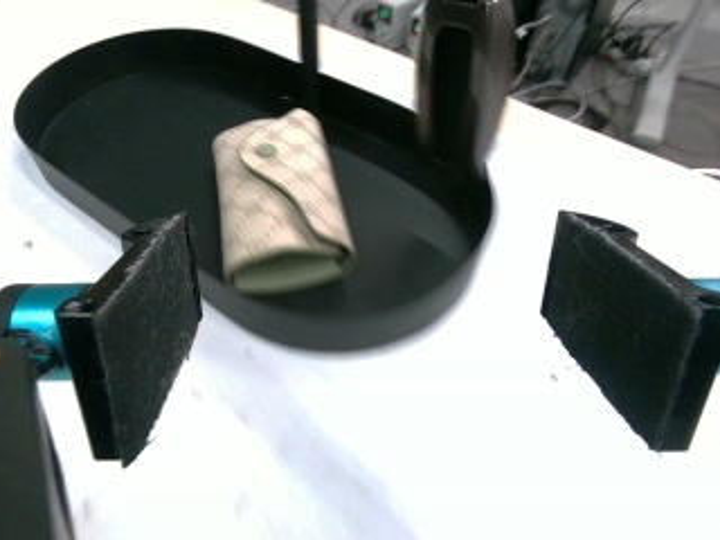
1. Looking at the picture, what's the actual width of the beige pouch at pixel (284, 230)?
58 mm
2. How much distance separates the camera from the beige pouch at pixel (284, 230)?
223 mm
